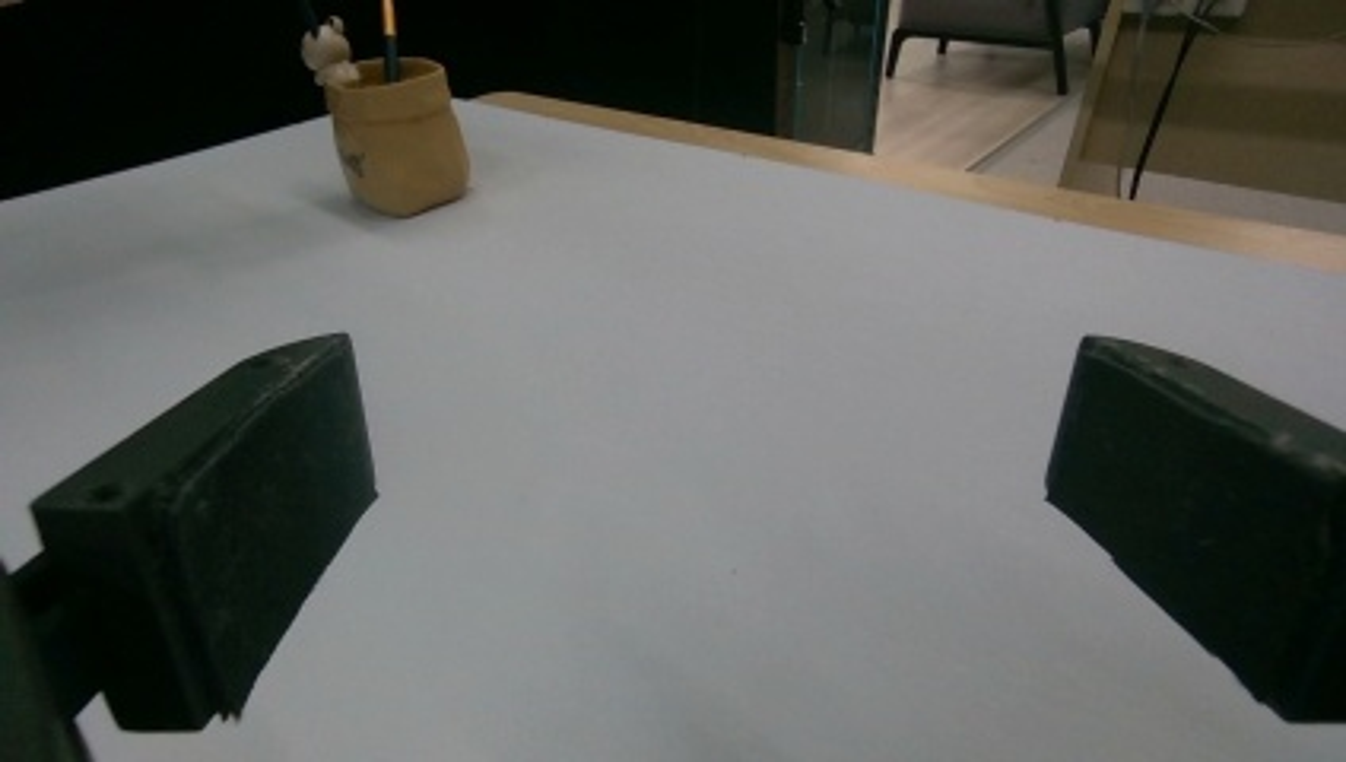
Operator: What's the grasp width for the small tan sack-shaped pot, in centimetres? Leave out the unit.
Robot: 7
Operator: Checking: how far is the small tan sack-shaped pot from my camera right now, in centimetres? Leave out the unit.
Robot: 39
